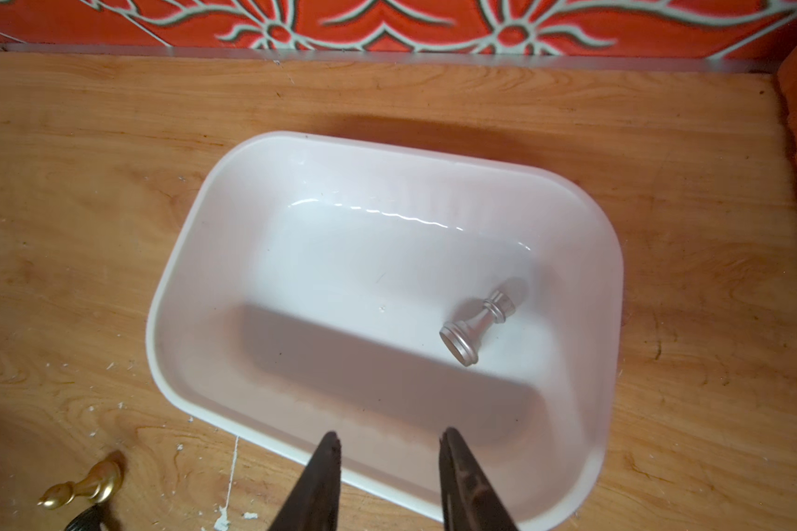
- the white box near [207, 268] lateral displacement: left 12.9 centimeters
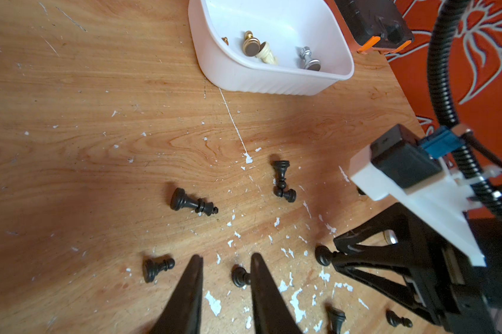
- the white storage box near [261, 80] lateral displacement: right 4.3 centimeters
